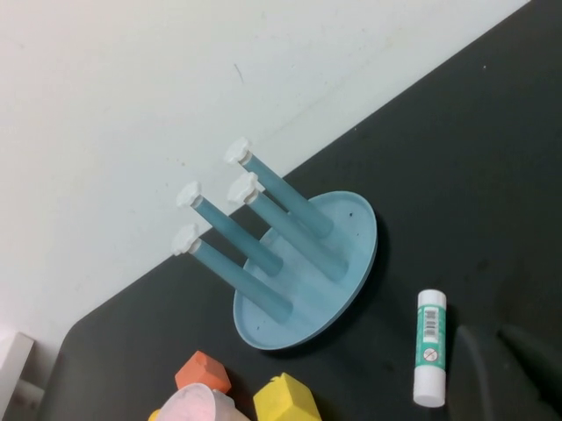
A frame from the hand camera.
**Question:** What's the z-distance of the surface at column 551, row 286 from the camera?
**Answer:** ~11.6 in

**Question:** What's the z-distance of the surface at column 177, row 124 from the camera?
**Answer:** ~21.7 in

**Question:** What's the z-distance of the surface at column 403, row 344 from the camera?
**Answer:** ~13.3 in

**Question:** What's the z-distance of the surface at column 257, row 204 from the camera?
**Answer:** ~14.9 in

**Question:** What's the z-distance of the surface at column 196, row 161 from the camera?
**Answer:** ~22.9 in

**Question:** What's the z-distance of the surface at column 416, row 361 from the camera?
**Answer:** ~12.0 in

